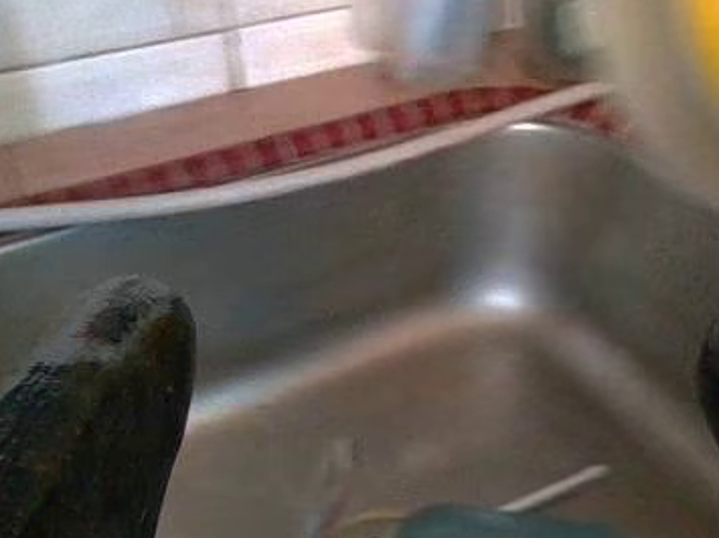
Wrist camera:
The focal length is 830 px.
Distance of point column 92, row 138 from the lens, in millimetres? About 430 millimetres
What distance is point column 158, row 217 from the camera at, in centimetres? About 39.0 centimetres
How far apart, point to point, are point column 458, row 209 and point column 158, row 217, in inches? About 6.9 inches
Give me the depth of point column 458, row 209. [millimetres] About 474 millimetres
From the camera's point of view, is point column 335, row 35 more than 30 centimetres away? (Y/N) Y
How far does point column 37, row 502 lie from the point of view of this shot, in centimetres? About 6.4 centimetres
